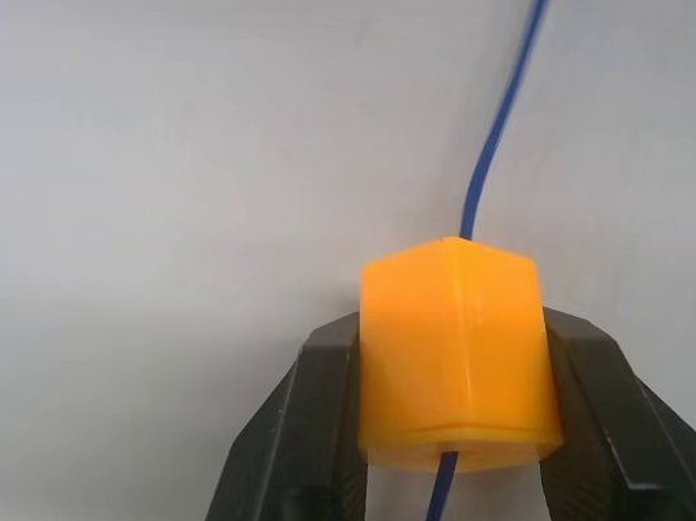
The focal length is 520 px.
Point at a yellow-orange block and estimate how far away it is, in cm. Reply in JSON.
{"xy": [459, 356], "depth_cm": 7.2}
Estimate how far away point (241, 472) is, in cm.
6.2
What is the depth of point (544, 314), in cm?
8.6
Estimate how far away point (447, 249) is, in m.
0.08
